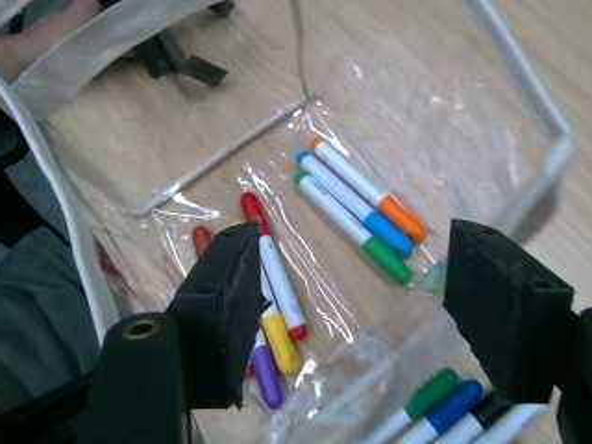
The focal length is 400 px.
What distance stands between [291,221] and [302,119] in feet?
0.351

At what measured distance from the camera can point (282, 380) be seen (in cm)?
31.6

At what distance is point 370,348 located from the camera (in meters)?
0.314

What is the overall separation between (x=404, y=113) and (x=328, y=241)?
148 millimetres

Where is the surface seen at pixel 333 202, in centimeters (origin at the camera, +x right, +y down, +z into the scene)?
(3.3, -1.7, 34.8)

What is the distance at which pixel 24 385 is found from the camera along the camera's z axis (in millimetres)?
317

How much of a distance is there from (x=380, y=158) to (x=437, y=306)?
0.468 ft

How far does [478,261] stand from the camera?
85 mm

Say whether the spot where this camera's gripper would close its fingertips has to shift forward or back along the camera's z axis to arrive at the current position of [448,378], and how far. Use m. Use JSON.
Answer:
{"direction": "forward", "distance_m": 0.176}

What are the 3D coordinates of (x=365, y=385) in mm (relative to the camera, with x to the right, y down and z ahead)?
(53, 125, 304)

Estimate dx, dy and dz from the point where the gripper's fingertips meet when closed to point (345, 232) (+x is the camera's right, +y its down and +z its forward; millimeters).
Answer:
(27, 2, 239)

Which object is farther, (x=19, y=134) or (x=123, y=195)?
(x=19, y=134)

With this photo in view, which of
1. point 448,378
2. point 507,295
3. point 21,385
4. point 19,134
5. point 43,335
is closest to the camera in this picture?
point 507,295

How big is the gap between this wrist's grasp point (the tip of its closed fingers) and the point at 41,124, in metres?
0.214

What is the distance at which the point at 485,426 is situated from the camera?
27.6 centimetres

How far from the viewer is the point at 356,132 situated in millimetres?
384

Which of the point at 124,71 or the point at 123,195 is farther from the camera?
the point at 124,71

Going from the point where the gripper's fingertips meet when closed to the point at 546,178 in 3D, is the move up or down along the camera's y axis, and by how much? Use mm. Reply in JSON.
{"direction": "up", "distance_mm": 21}

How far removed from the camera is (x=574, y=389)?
0.065 meters

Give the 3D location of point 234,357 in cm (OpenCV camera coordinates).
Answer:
(-1.2, 2.6, 7.7)

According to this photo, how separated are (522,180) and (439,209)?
0.081 metres

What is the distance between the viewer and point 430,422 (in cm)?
27.9

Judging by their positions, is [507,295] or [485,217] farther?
[485,217]

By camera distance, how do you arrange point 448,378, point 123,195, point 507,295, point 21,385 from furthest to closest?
1. point 123,195
2. point 21,385
3. point 448,378
4. point 507,295

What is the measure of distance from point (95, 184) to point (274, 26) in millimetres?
251

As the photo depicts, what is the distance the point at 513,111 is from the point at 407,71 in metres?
0.110

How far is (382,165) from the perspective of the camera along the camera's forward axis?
1.210 ft
